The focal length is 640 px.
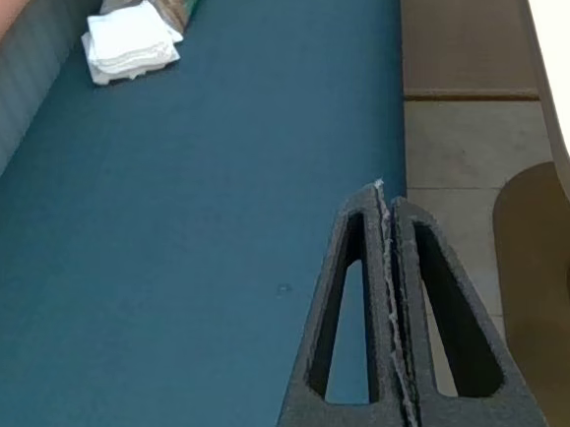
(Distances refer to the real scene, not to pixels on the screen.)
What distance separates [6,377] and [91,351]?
86 mm

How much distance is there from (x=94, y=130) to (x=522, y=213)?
0.863 metres

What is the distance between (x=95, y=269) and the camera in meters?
0.757

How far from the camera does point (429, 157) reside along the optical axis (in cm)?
152.7

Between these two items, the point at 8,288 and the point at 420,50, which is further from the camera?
the point at 420,50

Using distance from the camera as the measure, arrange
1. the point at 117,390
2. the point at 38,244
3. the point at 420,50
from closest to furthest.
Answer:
the point at 117,390
the point at 38,244
the point at 420,50

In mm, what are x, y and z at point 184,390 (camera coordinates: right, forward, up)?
(-98, 633, -174)

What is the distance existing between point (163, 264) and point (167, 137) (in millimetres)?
236

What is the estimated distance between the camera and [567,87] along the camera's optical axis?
40.2cm

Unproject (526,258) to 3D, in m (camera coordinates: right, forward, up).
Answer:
(0.477, 1.238, -0.088)

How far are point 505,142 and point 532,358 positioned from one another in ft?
2.065

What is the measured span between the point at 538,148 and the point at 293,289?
1024mm

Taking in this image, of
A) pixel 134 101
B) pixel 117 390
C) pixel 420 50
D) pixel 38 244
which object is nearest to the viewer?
pixel 117 390

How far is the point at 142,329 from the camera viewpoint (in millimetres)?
690

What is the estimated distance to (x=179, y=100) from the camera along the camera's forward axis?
3.203ft

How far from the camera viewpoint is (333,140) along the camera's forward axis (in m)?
0.881

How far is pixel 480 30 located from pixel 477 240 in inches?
21.95

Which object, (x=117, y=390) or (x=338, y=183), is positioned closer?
(x=117, y=390)

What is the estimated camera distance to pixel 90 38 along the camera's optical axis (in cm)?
106.8

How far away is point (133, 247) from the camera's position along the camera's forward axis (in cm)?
77.6

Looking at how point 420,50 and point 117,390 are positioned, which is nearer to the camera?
point 117,390

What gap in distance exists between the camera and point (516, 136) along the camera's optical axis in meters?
1.553

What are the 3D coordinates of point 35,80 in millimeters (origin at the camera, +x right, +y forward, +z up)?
(-377, 1005, 202)
